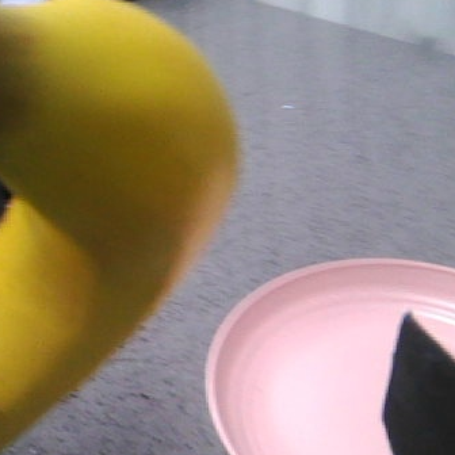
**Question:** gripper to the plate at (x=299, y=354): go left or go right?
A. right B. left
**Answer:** A

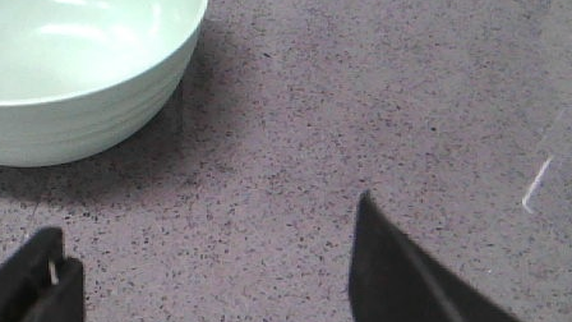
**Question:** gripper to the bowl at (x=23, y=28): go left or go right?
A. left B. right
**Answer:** A

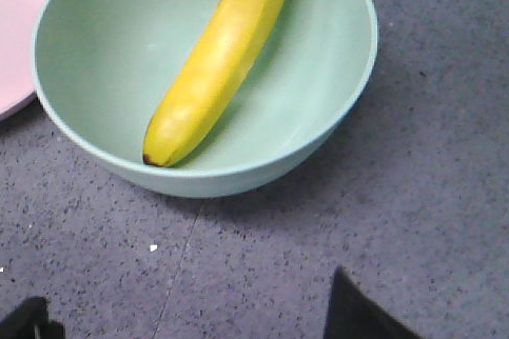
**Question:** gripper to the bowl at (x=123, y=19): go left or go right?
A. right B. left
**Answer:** B

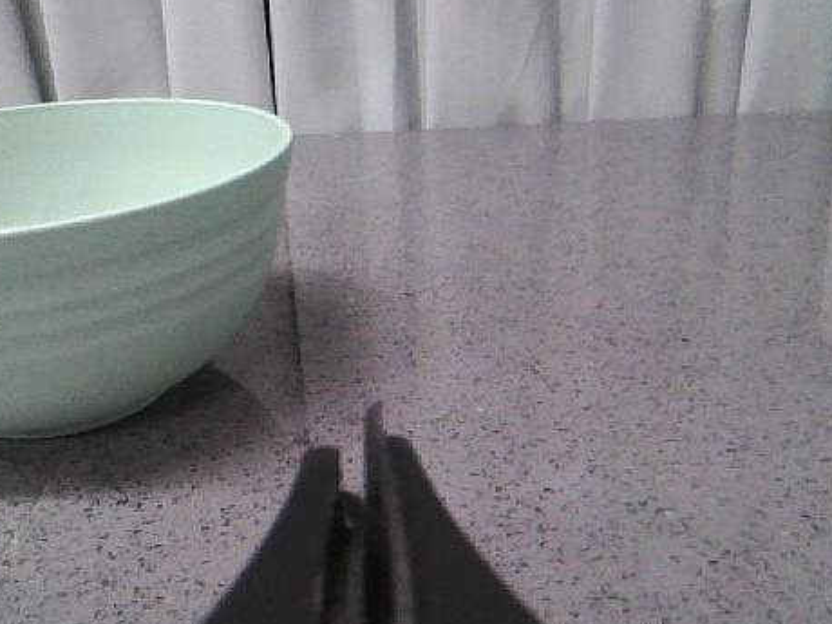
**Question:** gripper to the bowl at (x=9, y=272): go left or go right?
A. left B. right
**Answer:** A

